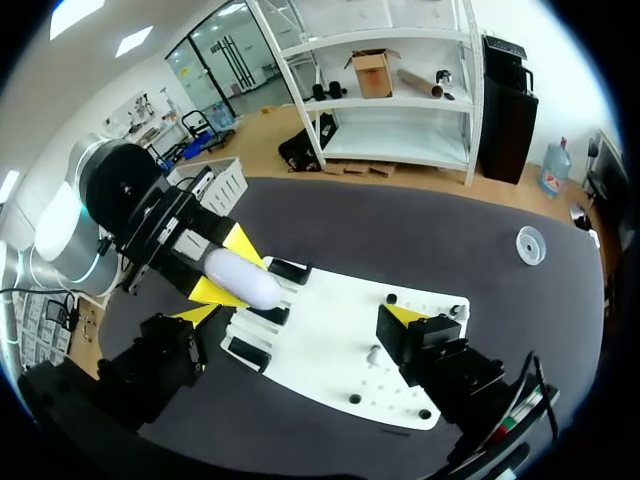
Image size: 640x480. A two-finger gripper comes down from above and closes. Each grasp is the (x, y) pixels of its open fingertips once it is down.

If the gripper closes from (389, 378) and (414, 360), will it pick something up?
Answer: No

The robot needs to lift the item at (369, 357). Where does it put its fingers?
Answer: [[359, 366], [390, 349]]

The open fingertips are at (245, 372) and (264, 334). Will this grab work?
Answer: Yes

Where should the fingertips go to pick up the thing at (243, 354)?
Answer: [[251, 369], [264, 341]]

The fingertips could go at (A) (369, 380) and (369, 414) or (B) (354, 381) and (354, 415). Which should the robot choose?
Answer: B

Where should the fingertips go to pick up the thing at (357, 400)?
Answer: [[353, 411], [356, 385]]

